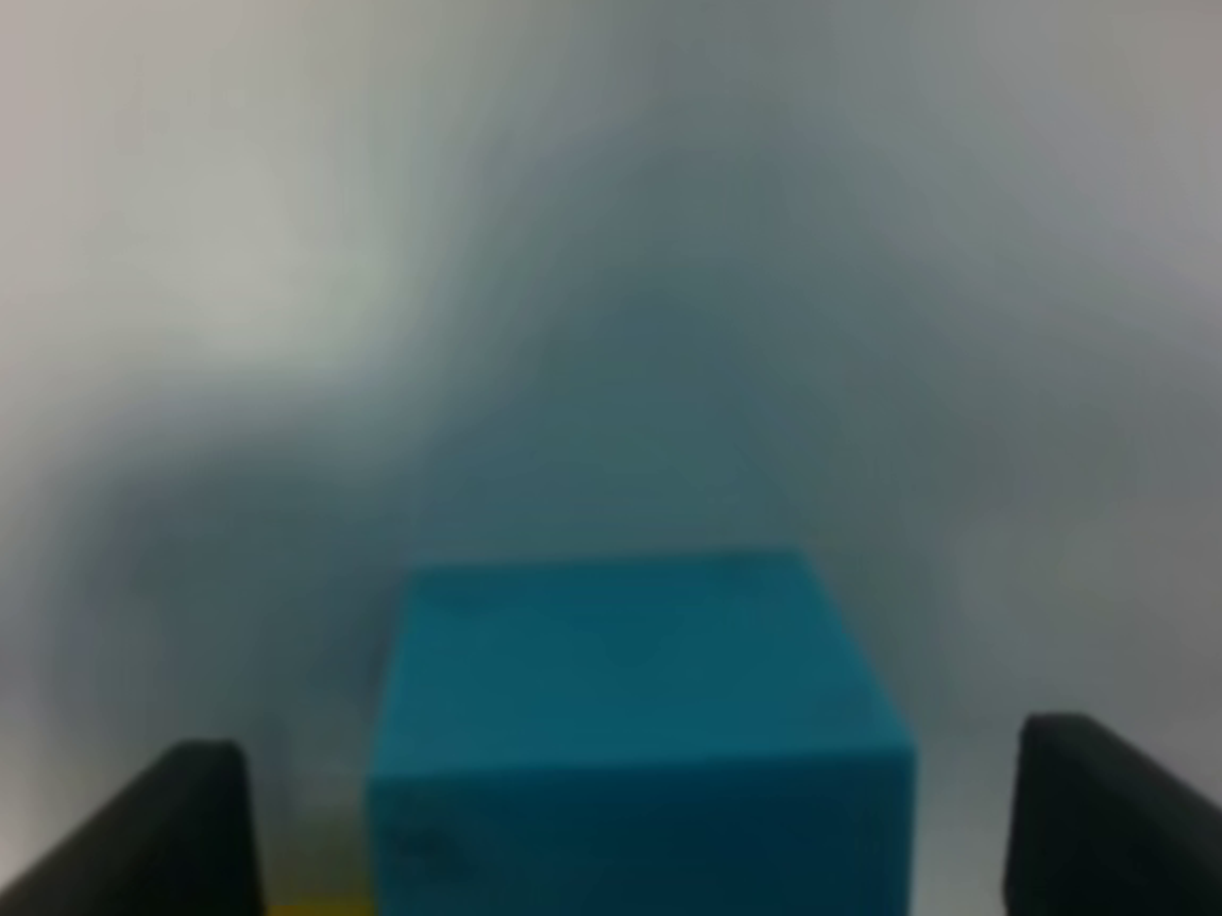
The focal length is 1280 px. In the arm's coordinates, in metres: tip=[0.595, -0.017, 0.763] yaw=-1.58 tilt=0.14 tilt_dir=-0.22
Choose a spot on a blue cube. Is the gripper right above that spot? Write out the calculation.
Blue cube: at (642, 766)
Going straight down, the gripper lands at: (615, 800)
Error right in the image ≈ 0.001 m
Error up in the image ≈ 0.014 m
Image right, in the arm's axes = (cos(yaw), sin(yaw)) = (cos(-1.58), sin(-1.58)) = (-0.009, -1.000)
Image up, in the arm's axes = (-sin(yaw), cos(yaw)) = (1.000, -0.009)
Move = error right × image right + error up × image up = 0.001 × (-0.009, -1.000) + 0.014 × (1.000, -0.009) = (0.014, -0.001) m
Target = tip + move = (0.595, -0.017) + (0.014, -0.001) = (0.609, -0.018) m
Distance to move = √(0.014² + (-0.001)²) = 0.014 m
Lined up (within 0.02 m)? 0.014 < 0.02, so yes
